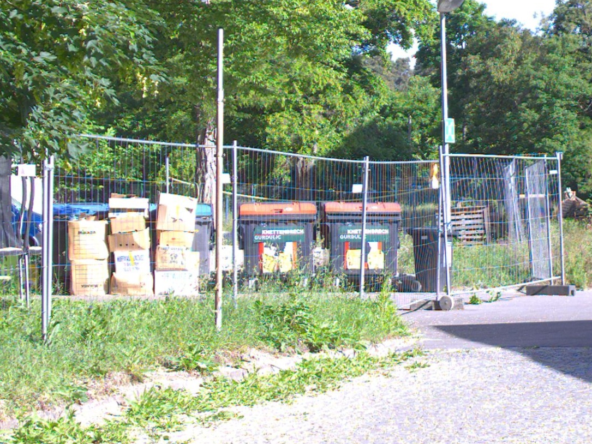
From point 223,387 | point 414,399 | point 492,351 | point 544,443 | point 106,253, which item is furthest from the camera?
point 106,253

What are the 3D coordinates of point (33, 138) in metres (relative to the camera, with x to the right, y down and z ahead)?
(-1.77, -0.56, 12.69)

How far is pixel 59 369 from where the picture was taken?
43.8 ft

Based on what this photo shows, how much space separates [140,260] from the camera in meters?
29.1

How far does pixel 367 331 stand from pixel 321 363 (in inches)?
69.1

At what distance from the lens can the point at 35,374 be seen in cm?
1315

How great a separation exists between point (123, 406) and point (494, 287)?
12385 mm

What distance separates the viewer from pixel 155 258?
29.1 meters

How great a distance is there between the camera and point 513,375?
1563 centimetres

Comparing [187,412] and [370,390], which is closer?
[187,412]

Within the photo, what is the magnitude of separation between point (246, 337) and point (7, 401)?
4.54 meters

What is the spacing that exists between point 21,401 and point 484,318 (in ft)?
36.5

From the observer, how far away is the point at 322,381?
15.3 m

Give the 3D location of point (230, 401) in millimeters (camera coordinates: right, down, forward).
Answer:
(-485, 1321, 13872)

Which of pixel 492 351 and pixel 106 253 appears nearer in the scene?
pixel 492 351

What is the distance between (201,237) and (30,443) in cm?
1791

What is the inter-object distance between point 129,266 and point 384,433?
17.8 metres

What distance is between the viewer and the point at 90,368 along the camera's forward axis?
13.8 m

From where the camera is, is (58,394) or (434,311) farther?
(434,311)

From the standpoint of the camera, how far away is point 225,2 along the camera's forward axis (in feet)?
108

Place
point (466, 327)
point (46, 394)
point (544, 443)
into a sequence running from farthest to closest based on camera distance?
point (466, 327) > point (46, 394) > point (544, 443)

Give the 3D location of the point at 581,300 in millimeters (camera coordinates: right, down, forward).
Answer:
(3927, 1073, 25584)

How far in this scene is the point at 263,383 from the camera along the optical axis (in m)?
15.1
